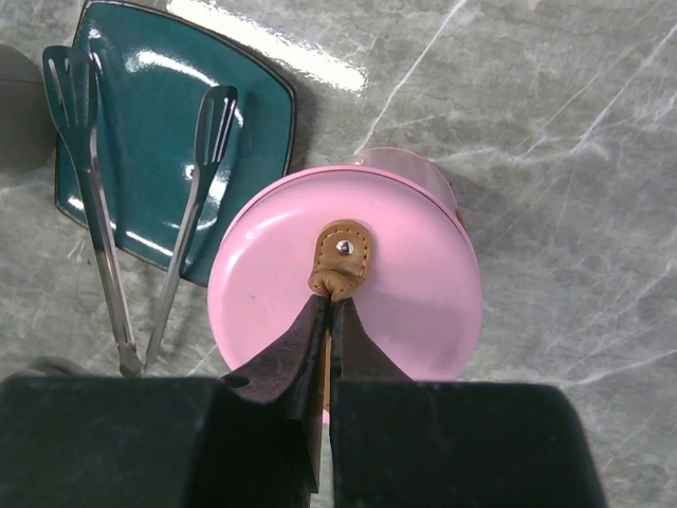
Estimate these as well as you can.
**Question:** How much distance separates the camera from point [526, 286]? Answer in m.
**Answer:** Its depth is about 0.307 metres.

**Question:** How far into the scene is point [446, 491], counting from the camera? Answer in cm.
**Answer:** 2.9 centimetres.

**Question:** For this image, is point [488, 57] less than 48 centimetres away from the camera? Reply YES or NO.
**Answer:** YES.

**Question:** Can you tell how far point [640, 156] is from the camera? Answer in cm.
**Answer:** It's roughly 26.7 centimetres from the lens.

